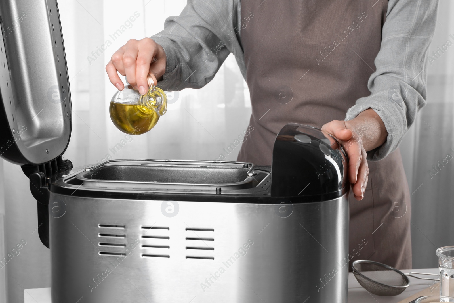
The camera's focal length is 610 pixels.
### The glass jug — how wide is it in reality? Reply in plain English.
A grasp on the glass jug requires a jaw opening of about 7.4 centimeters.

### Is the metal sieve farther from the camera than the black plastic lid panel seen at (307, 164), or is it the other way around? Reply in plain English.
Between the black plastic lid panel seen at (307, 164) and the metal sieve, the one that lies farther from the camera is the metal sieve.

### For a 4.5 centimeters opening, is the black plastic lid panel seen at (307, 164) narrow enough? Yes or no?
No.

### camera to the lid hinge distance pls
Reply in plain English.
The picture puts the lid hinge at a depth of 81.3 centimeters.

